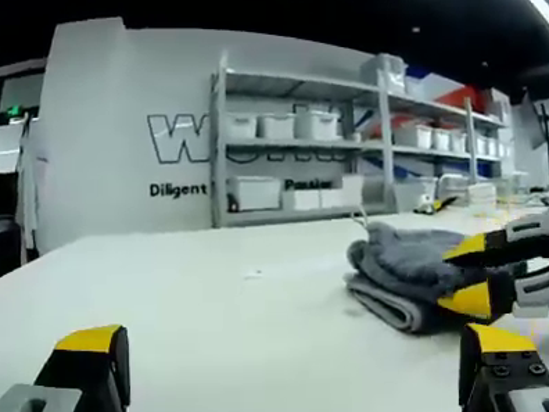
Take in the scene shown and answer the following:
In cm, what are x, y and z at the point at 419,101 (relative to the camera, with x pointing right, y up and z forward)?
(154.8, 112.1, 274.5)

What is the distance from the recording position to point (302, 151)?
293.4 centimetres

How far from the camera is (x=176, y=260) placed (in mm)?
564

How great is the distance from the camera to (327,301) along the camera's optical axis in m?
0.327

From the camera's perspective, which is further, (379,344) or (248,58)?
(248,58)

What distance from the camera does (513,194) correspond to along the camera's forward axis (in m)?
1.019

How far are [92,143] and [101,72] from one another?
67.3cm

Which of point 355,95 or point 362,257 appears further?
point 355,95

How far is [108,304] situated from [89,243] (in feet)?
1.869

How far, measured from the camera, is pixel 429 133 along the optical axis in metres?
2.803

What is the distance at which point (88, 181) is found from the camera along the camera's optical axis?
2.217m

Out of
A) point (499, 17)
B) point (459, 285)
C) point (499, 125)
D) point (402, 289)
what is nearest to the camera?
point (459, 285)

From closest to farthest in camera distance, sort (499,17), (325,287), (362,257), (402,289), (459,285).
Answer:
(459,285) → (402,289) → (362,257) → (325,287) → (499,17)

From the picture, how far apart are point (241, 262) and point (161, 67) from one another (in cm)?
260.7

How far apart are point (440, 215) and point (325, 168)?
6.724 feet

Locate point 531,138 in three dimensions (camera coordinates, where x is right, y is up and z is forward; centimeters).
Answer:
(196.6, 51.8, 156.2)

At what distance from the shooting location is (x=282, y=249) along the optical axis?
65.1 cm

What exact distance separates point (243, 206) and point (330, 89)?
4.431ft

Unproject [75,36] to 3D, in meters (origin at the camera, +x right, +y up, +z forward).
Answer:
(-1.942, 1.590, 1.977)

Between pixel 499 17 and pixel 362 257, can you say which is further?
pixel 499 17

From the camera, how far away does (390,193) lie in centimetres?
245.9

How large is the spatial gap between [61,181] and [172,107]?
1238 mm

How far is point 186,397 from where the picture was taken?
0.520 feet
